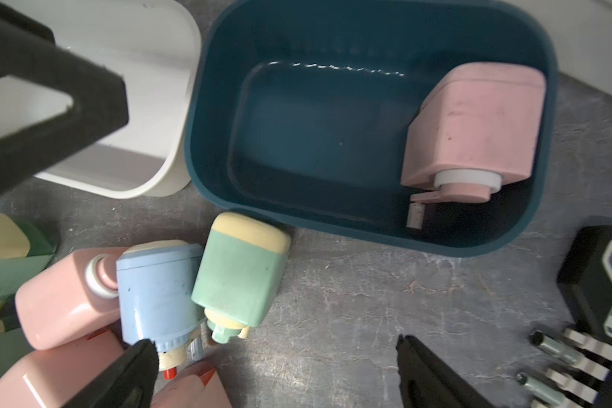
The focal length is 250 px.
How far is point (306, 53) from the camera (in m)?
0.24
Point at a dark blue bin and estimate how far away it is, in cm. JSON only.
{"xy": [318, 75], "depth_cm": 24.6}
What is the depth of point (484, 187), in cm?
15.2
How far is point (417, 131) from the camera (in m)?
0.20
